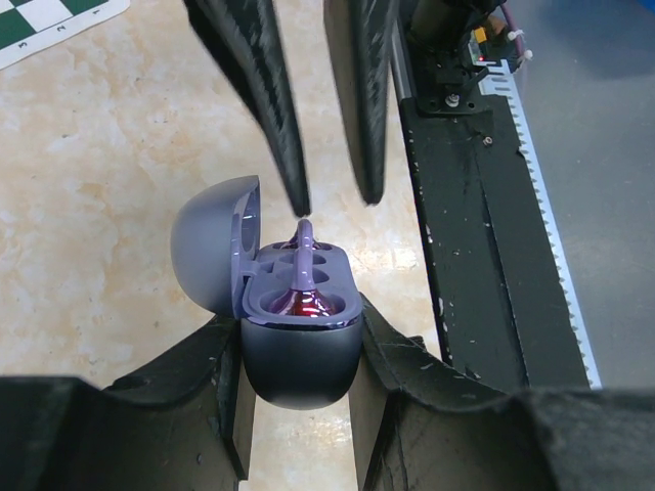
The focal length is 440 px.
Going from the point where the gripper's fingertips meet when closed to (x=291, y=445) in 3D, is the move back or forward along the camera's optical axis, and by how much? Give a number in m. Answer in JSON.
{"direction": "forward", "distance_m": 0.165}

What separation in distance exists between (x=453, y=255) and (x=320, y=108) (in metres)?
0.18

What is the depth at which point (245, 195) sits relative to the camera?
4.23 inches

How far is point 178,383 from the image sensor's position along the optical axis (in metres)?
0.07

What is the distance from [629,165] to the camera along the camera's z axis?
468mm

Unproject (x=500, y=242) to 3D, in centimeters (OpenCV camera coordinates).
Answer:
(15.4, -0.2, 40.2)

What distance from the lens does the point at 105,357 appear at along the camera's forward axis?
308 mm

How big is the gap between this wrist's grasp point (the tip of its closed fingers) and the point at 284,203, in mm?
239

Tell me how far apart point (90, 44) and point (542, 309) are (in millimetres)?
471

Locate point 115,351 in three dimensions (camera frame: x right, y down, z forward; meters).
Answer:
(-0.154, 0.077, 0.311)

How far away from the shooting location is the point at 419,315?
1.210ft

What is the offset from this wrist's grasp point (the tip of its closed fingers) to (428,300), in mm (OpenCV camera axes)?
(93, 26, 226)

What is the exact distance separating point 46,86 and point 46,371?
246mm

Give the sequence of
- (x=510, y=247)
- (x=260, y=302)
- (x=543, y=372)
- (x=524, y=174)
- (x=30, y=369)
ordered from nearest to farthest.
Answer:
(x=260, y=302) → (x=30, y=369) → (x=543, y=372) → (x=510, y=247) → (x=524, y=174)

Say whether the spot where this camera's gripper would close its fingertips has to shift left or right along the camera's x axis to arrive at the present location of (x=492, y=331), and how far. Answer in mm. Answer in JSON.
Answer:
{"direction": "right", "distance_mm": 145}

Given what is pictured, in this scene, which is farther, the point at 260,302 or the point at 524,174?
the point at 524,174

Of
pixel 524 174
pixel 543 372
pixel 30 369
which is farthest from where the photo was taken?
pixel 524 174

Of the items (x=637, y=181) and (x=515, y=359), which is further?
(x=637, y=181)

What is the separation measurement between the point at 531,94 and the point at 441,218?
0.628ft

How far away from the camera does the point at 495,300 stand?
0.38 metres

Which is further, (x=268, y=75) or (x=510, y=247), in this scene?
(x=510, y=247)

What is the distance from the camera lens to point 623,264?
42.1 centimetres

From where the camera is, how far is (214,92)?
40.5cm

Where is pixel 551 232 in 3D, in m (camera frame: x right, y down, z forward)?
(0.205, -0.012, 0.418)

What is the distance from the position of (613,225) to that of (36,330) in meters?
0.51

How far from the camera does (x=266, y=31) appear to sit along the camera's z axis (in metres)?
0.09

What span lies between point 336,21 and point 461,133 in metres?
0.37
